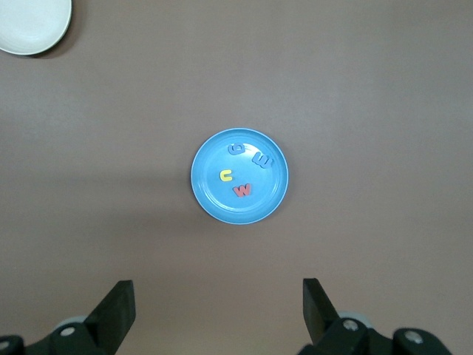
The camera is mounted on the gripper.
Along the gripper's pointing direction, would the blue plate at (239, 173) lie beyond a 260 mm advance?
Yes.
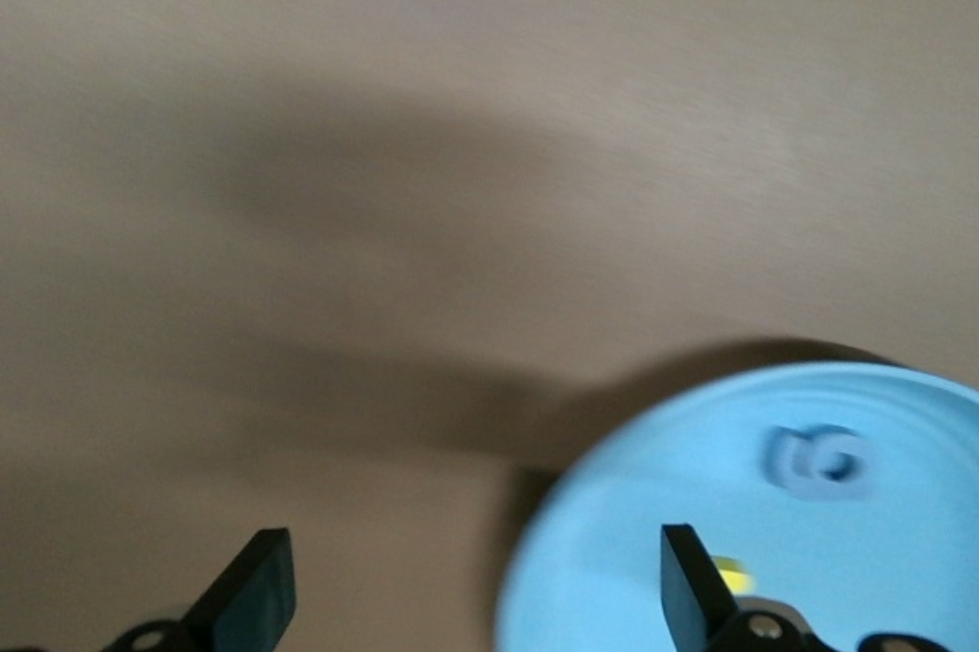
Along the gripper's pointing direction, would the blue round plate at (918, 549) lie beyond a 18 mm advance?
Yes.
